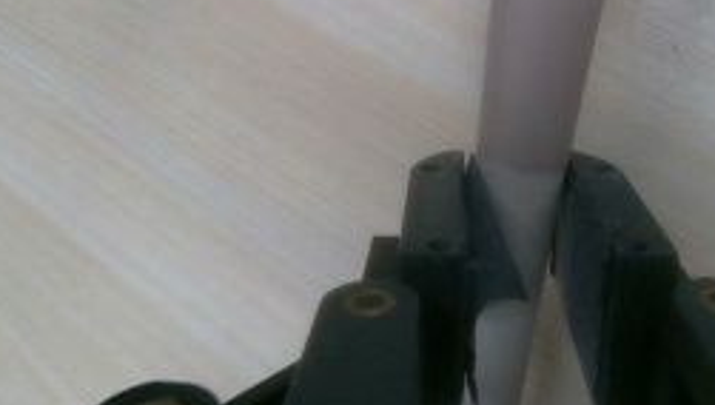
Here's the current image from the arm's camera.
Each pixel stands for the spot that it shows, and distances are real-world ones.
measured distance pixel <673, 35> to pixel <371, 58>: 6.4 centimeters.
real distance pixel <126, 255> to pixel <696, 206>: 13.9 centimeters.
greater camera distance (pixel <371, 58>, pixel <673, 35>): Pixel <371, 58>.
pixel <662, 163>–pixel <189, 192> distance: 11.2 centimeters.
